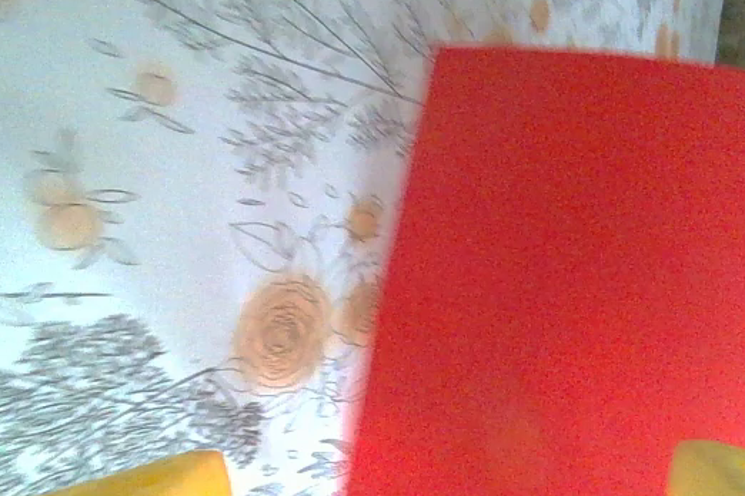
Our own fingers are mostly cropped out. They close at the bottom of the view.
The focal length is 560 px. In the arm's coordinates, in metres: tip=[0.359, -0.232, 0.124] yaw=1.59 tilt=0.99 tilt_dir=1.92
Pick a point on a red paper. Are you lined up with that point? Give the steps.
Red paper: at (641, 262)
Spot straight below the gripper: (136, 358)
Error right in the picture ≈ 0.084 m
Error up in the picture ≈ 0.025 m
Picture right, in the arm's axes = (cos(yaw), sin(yaw)) = (cos(1.59), sin(1.59)) = (-0.019, 1.000)
Picture up, in the arm's axes = (-sin(yaw), cos(yaw)) = (-1.000, -0.019)
Move = error right × picture right + error up × picture up = 0.084 × (-0.019, 1.000) + 0.025 × (-1.000, -0.019) = (-0.027, 0.084) m
New position = tip + move = (0.359, -0.232) + (-0.027, 0.084) = (0.332, -0.148) m
Length of the move = √((-0.027)² + 0.084²) = 0.088 m
Lined up (within 0.02 m)? 0.088 ≥ 0.02, so no
